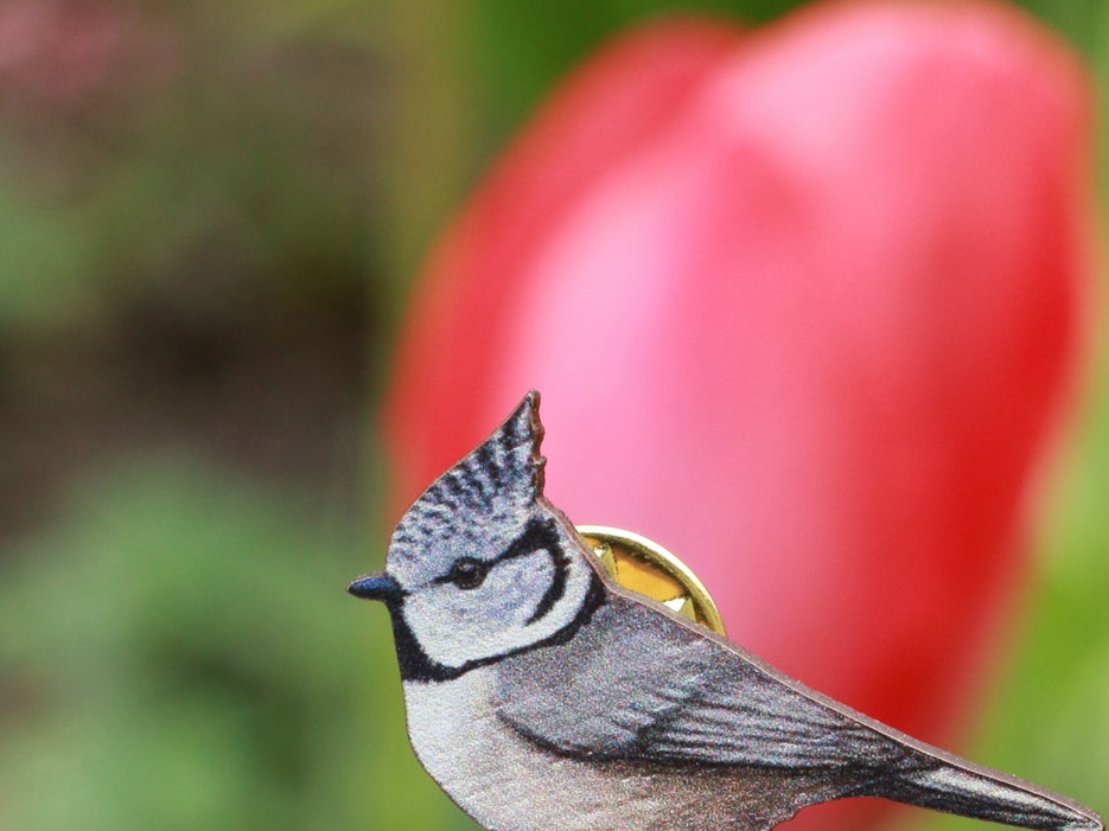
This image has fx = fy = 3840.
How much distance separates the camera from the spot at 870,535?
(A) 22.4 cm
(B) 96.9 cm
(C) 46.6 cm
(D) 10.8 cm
(A)
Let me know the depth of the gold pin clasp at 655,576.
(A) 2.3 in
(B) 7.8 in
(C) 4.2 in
(B)
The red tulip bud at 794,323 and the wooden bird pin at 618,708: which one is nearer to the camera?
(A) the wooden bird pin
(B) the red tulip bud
(A)
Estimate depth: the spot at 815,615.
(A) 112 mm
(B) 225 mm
(B)
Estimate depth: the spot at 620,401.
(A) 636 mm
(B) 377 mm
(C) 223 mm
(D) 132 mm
(C)
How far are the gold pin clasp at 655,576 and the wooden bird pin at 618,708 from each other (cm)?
1.2 cm
